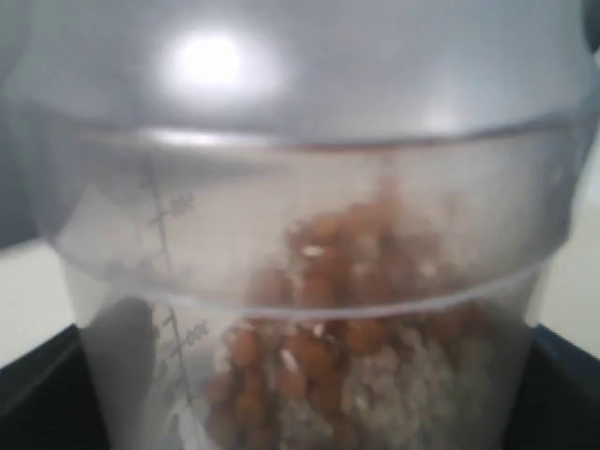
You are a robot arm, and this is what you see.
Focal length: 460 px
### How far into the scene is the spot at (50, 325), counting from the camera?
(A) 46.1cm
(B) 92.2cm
(A)

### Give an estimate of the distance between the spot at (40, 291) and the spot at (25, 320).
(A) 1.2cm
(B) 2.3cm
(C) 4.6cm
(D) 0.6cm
(C)

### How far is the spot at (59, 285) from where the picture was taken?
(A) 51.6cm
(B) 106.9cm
(A)

